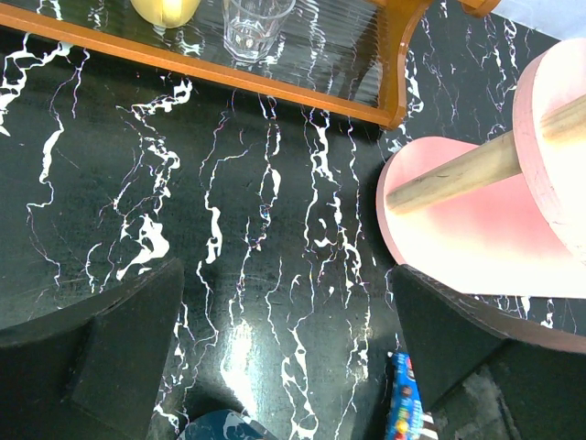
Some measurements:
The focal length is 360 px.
more distant: the spot at <464, 69> or the spot at <116, 220>: The spot at <464, 69>
more distant: the spot at <484, 319> or the spot at <414, 218>: The spot at <414, 218>
more distant: the spot at <231, 17> or the spot at <3, 290>: The spot at <231, 17>
depth to the spot at <69, 40>: 0.30 m
